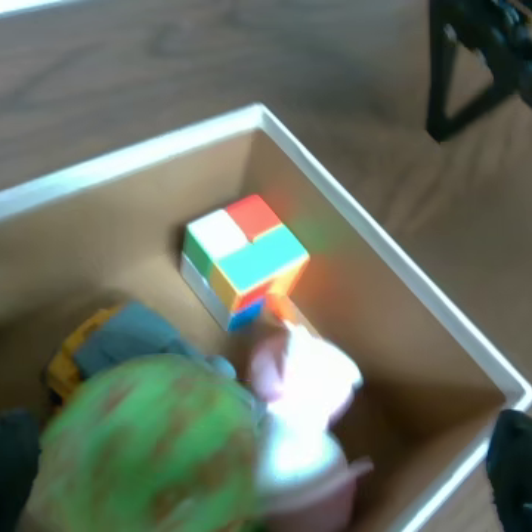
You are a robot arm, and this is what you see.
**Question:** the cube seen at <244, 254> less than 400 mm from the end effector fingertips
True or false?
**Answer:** true

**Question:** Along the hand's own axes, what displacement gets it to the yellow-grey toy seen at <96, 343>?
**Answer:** left 67 mm, then down 46 mm, then forward 97 mm

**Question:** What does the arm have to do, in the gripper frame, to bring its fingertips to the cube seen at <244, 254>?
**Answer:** left 5 mm, then down 36 mm, then forward 165 mm

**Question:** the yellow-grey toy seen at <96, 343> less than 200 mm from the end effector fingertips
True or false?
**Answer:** true

